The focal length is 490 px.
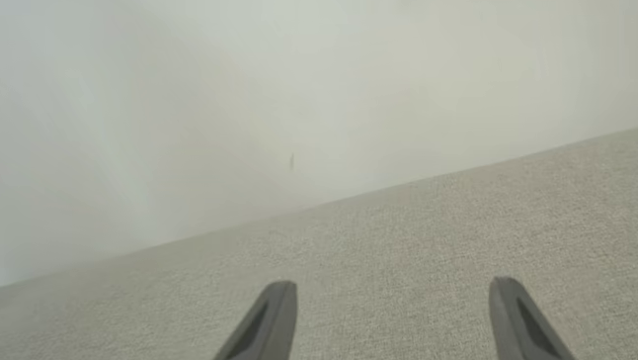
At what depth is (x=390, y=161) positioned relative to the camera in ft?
1.907

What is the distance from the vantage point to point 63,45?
0.596 metres

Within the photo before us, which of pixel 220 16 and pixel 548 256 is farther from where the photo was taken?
pixel 220 16

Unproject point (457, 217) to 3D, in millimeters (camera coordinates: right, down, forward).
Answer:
(94, 23, 319)

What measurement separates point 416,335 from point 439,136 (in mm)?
376

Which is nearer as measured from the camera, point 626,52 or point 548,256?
point 548,256

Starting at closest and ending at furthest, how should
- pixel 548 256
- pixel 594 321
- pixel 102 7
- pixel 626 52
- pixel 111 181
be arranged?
pixel 594 321, pixel 548 256, pixel 626 52, pixel 102 7, pixel 111 181

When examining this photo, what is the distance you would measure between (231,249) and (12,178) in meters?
0.407

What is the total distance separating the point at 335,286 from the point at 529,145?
1.205ft

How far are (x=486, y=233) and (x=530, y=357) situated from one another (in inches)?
8.71

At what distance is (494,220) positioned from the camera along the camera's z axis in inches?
11.75

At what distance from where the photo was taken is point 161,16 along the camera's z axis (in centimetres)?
57.0

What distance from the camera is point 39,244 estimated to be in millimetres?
691

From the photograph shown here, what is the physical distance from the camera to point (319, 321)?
25.7 centimetres

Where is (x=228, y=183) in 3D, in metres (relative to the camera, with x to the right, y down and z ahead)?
(-0.106, 0.007, 0.623)

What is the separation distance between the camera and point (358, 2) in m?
0.532

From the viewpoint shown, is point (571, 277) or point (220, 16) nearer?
point (571, 277)

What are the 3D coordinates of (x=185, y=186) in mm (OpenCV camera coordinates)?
(-158, 11, 633)

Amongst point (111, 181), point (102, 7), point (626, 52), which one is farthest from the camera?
point (111, 181)

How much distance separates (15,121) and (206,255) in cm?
36.8

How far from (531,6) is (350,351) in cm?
43.2

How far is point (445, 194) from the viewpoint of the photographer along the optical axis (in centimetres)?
36.6

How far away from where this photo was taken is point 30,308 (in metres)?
0.412
